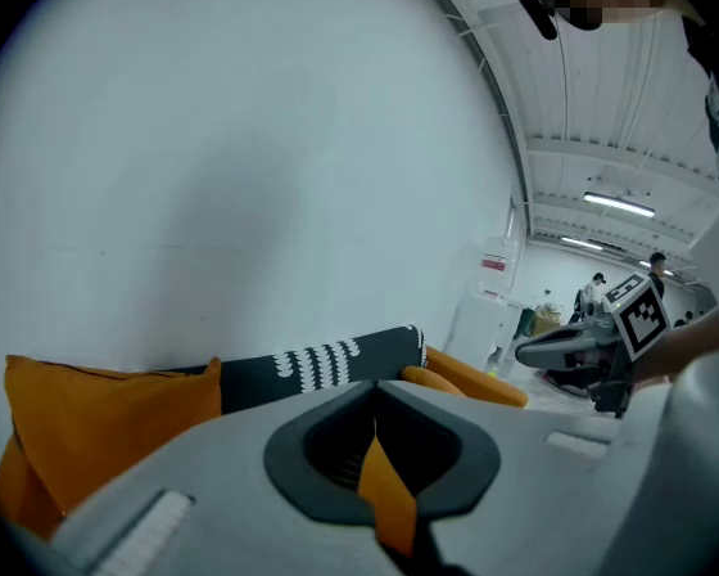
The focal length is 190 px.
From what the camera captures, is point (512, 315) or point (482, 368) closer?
point (482, 368)

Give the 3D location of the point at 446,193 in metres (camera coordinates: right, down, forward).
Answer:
(0.473, -0.528, 0.947)

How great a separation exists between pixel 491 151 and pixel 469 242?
3.088 ft

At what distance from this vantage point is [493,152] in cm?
133.9

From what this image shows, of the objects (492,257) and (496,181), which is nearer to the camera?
(492,257)

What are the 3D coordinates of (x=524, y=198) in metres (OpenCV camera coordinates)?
(3.198, -1.777, 2.828)

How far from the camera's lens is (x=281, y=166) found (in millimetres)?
435

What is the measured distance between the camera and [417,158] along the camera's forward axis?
737 mm

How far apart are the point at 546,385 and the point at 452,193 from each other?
7.939 ft

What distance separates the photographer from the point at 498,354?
6.982 ft

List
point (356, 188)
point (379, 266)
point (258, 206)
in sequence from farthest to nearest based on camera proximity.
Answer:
point (379, 266) > point (356, 188) > point (258, 206)

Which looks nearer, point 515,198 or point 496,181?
point 496,181

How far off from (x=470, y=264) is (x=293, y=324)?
1.455 m

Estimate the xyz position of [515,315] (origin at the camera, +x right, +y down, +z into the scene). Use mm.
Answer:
(1921, 345, 1953)

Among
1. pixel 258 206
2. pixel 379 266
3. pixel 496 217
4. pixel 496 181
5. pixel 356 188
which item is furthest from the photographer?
pixel 496 217

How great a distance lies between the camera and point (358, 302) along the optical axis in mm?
735

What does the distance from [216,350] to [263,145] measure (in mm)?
531

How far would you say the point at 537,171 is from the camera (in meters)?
2.035

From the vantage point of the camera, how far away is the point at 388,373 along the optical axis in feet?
2.662

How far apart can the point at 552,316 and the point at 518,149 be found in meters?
3.294

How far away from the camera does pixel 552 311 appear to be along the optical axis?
3.062 meters

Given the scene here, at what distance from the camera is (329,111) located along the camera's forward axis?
0.454 meters

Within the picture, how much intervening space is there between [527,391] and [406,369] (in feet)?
6.107
